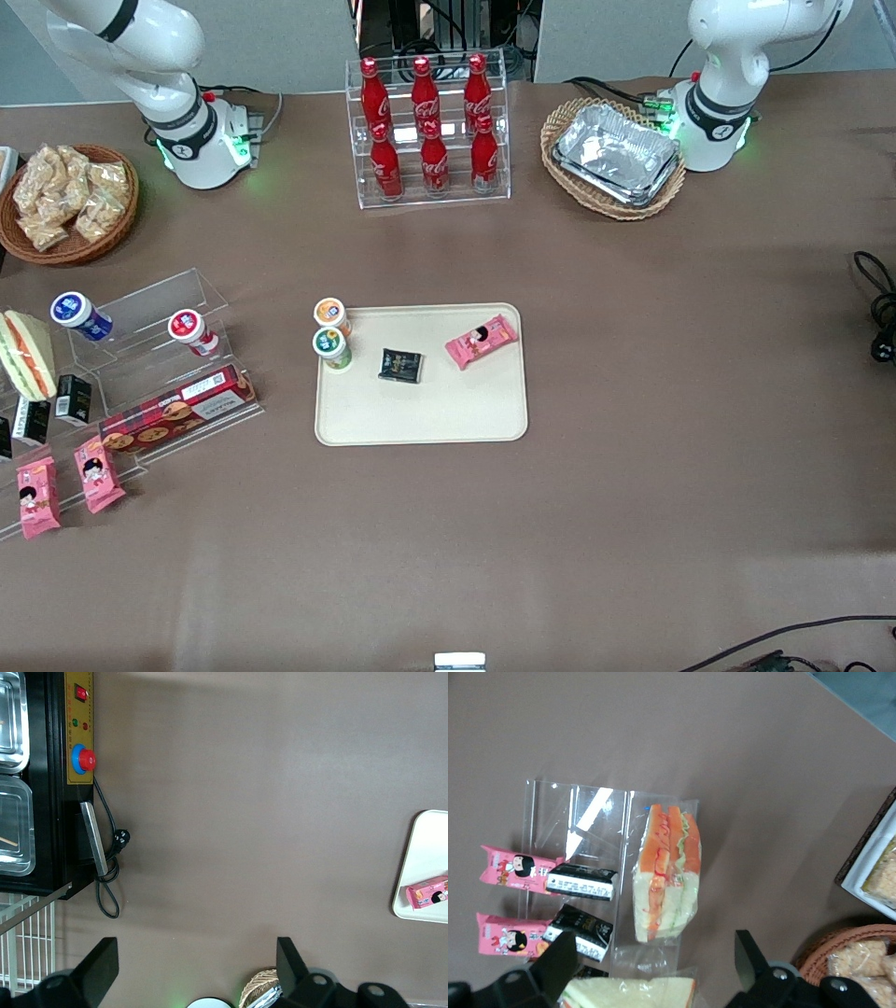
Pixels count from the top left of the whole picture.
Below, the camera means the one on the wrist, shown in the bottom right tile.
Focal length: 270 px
Is the greener wedge at (630,994) left or right of the gripper, and by how much? Answer: Should be 0.038 m left.
Where does the sandwich at (664,876) sit relative to the end effector, in its frame, along all three axes? Answer: Move 0.002 m right, 0.020 m up and 0.050 m forward.
How far past the fingertips, in the pointing direction, is the greener wedge at (630,994)? Answer: The greener wedge at (630,994) is 0.114 m ahead.
